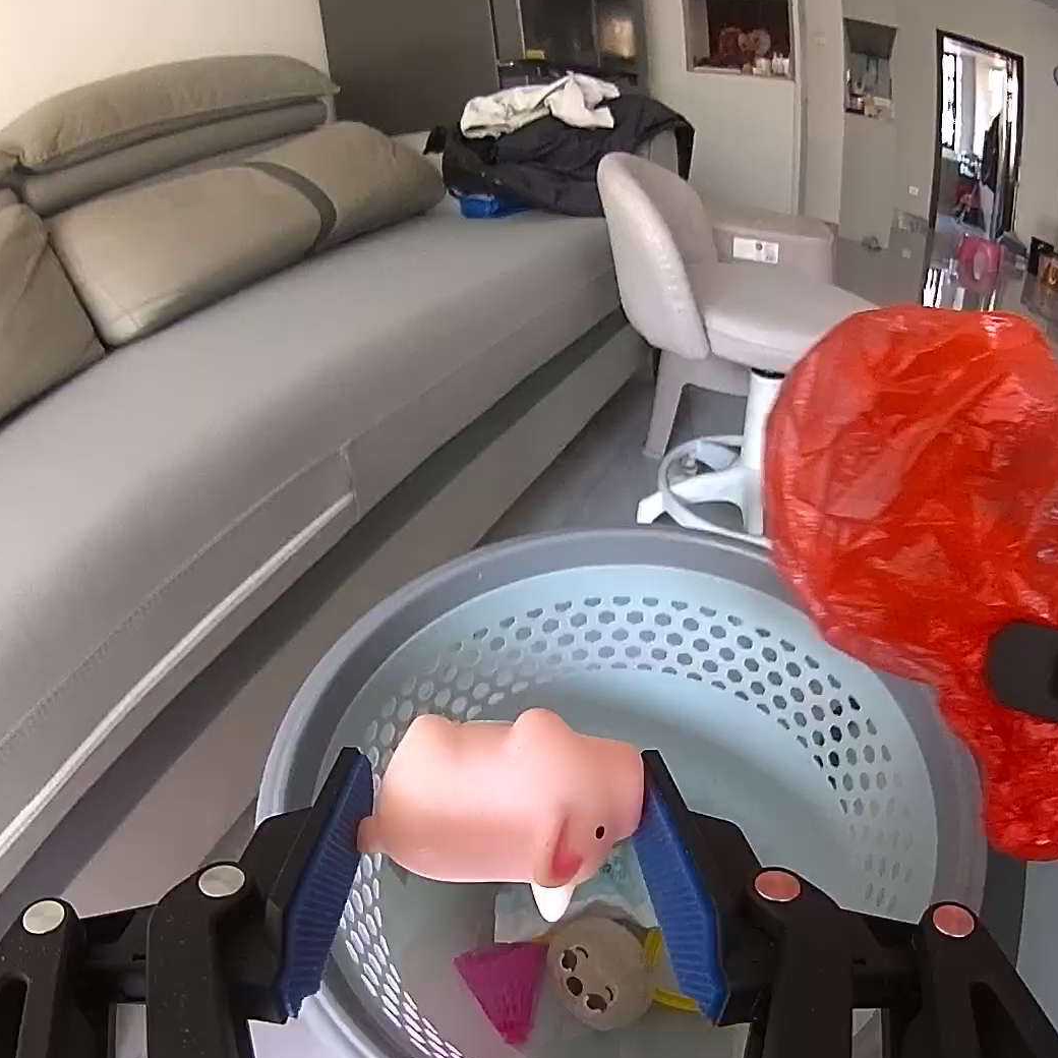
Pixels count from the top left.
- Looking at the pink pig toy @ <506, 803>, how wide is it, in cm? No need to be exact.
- about 4 centimeters
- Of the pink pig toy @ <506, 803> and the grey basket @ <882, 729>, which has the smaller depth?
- the pink pig toy
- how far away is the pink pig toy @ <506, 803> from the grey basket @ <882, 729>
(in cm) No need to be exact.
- about 21 centimeters
